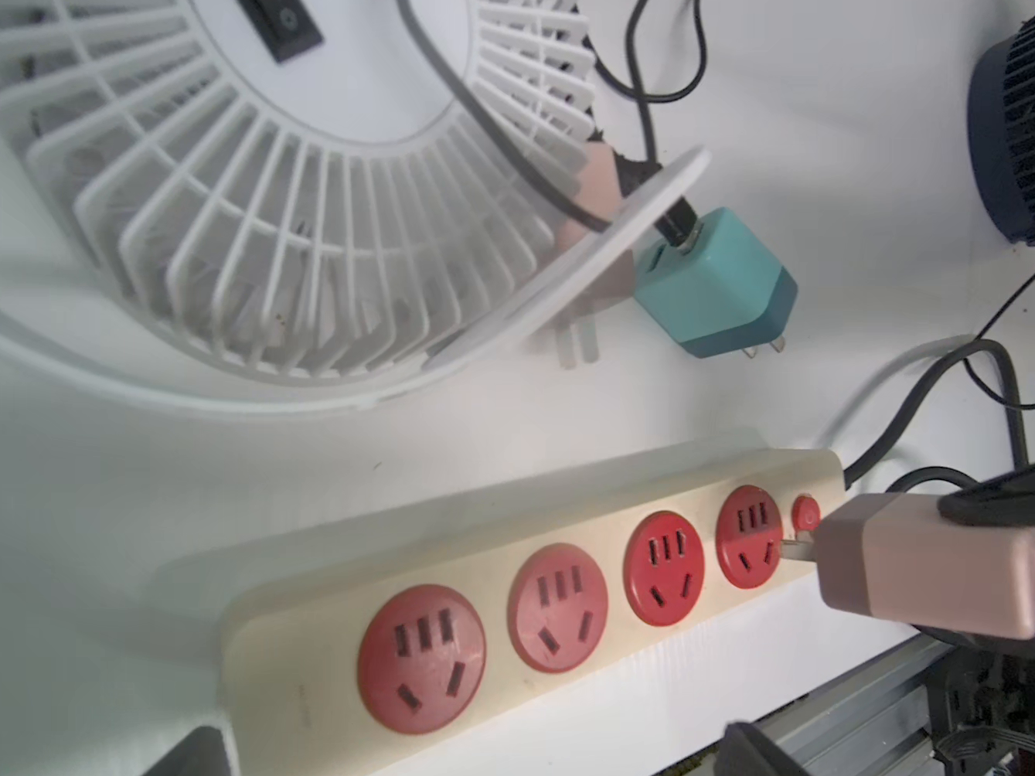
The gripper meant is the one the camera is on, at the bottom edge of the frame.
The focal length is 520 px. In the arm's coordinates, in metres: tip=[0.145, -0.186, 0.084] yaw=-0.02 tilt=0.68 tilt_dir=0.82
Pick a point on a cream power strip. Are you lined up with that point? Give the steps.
Cream power strip: pixel (292, 656)
Spot straight below the gripper: (386, 658)
Gap right in the image ≈ -0.023 m
Gap up in the image ≈ 0.004 m
Image right, in the arm's axes = (cos(yaw), sin(yaw)) = (cos(-0.02), sin(-0.02)) = (1.000, -0.020)
Image up, in the arm's axes = (-sin(yaw), cos(yaw)) = (0.020, 1.000)
Move = gap right · image right + gap up · image up = -0.023 · (1.000, -0.020) + 0.004 · (0.020, 1.000) = (-0.023, 0.004) m
Goal = tip + move = (0.145, -0.186) + (-0.023, 0.004) = (0.122, -0.182) m
Length of the move = √((-0.023)² + 0.004²) = 0.023 m
Lined up (within 0.02 m)? 0.023 ≥ 0.02, so no
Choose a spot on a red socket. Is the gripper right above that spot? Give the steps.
Red socket: pixel (748, 534)
Spot straight below the gripper: (386, 658)
Gap right in the image ≈ 0.144 m
Gap up in the image ≈ 0.022 m
Image right, in the arm's axes = (cos(yaw), sin(yaw)) = (cos(-0.02), sin(-0.02)) = (1.000, -0.020)
Image up, in the arm's axes = (-sin(yaw), cos(yaw)) = (0.020, 1.000)
Move = gap right · image right + gap up · image up = 0.144 · (1.000, -0.020) + 0.022 · (0.020, 1.000) = (0.144, 0.019) m
Goal = tip + move = (0.145, -0.186) + (0.144, 0.019) = (0.289, -0.167) m
Length of the move = √(0.144² + 0.019²) = 0.145 m
Lined up (within 0.02 m)? 0.145 ≥ 0.02, so no
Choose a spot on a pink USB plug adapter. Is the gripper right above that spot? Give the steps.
Pink USB plug adapter: pixel (919, 576)
Spot straight below the gripper: (386, 658)
Gap right in the image ≈ 0.126 m
Gap up in the image ≈ 0.020 m
Image right, in the arm's axes = (cos(yaw), sin(yaw)) = (cos(-0.02), sin(-0.02)) = (1.000, -0.020)
Image up, in the arm's axes = (-sin(yaw), cos(yaw)) = (0.020, 1.000)
Move = gap right · image right + gap up · image up = 0.126 · (1.000, -0.020) + 0.020 · (0.020, 1.000) = (0.126, 0.017) m
Goal = tip + move = (0.145, -0.186) + (0.126, 0.017) = (0.271, -0.169) m
Length of the move = √(0.126² + 0.017²) = 0.127 m
Lined up (within 0.02 m)? 0.127 ≥ 0.02, so no
